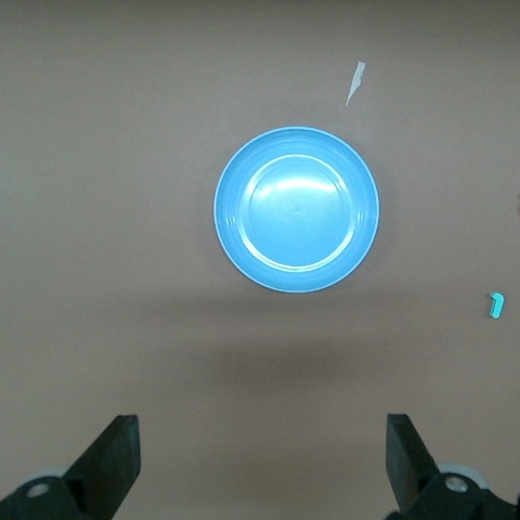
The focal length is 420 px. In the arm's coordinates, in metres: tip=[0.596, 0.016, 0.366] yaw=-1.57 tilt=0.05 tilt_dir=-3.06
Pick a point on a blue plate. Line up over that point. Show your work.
Blue plate: pixel (295, 195)
Spot straight below the gripper: (281, 275)
Error right in the image ~ 0.019 m
Error up in the image ~ 0.097 m
Image right, in the arm's axes = (cos(yaw), sin(yaw)) = (cos(-1.57), sin(-1.57)) = (0.001, -1.000)
Image up, in the arm's axes = (-sin(yaw), cos(yaw)) = (1.000, 0.001)
Move = error right * image right + error up * image up = 0.019 * (0.001, -1.000) + 0.097 * (1.000, 0.001) = (0.097, -0.019) m
Goal = tip + move = (0.596, 0.016) + (0.097, -0.019) = (0.693, -0.003) m
Distance to move = sqrt(0.097**2 + (-0.019)**2) = 0.099 m
Already lined up (within 0.02 m)? 0.099 >= 0.02, so no
